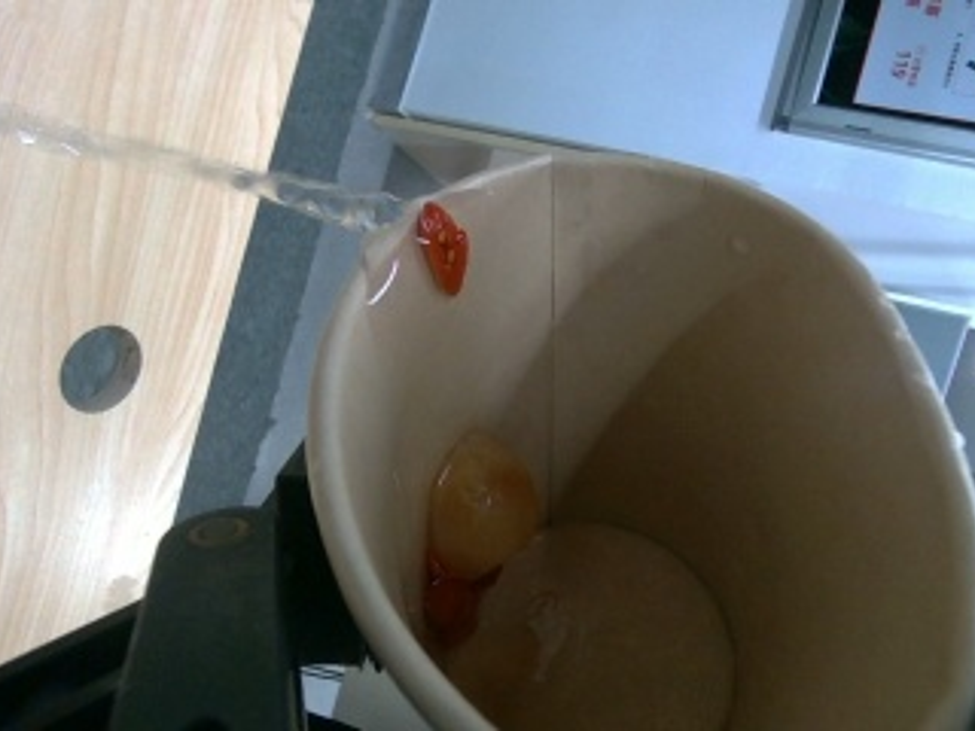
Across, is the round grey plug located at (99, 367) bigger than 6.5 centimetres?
no
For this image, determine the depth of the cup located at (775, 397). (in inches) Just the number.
4.0
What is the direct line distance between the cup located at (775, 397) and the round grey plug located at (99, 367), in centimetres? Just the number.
37.5
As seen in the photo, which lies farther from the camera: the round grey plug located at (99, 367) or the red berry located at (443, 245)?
round grey plug
